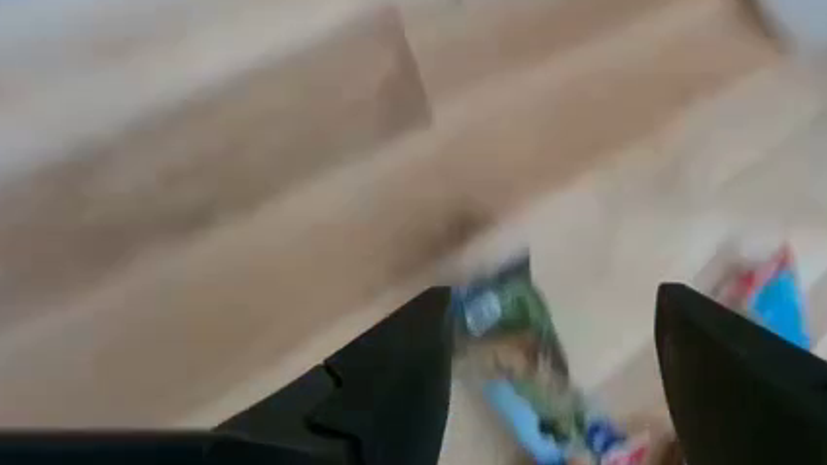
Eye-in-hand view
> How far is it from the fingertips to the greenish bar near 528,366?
10.6 cm
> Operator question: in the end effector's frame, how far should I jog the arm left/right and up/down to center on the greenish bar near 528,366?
left: 0.2 cm, down: 6.6 cm
